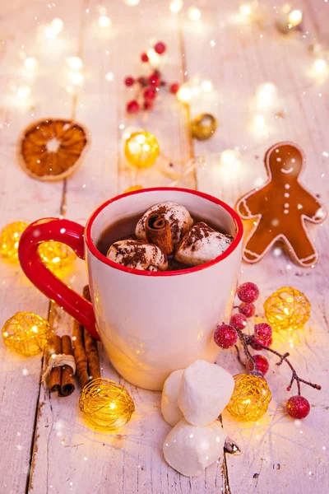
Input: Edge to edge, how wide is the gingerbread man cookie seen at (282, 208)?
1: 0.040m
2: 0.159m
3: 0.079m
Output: 3
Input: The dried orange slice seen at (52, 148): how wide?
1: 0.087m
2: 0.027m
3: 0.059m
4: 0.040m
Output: 3
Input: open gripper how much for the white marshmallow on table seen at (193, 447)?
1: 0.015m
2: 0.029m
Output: 2
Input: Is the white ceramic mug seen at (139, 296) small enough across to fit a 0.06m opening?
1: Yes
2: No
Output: 2
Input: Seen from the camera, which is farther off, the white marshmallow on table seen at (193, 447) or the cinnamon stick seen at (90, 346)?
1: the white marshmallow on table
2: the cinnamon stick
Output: 2
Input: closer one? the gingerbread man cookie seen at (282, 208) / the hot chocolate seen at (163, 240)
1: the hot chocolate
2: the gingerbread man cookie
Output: 1
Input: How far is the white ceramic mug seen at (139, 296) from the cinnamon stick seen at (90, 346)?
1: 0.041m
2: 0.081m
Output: 2
